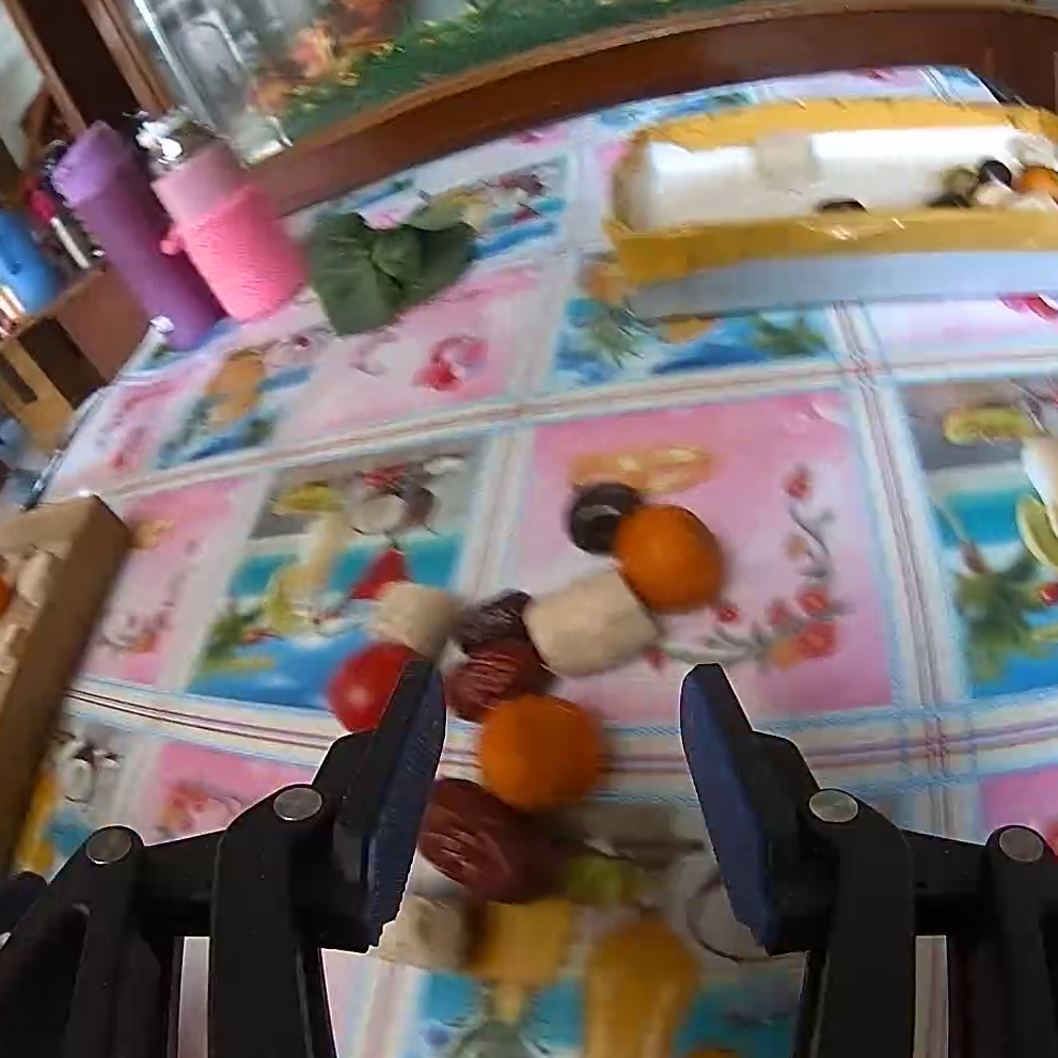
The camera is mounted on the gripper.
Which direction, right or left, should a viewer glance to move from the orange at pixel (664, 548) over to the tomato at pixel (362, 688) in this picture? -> left
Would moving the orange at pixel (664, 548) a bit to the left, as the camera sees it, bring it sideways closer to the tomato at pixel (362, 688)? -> yes
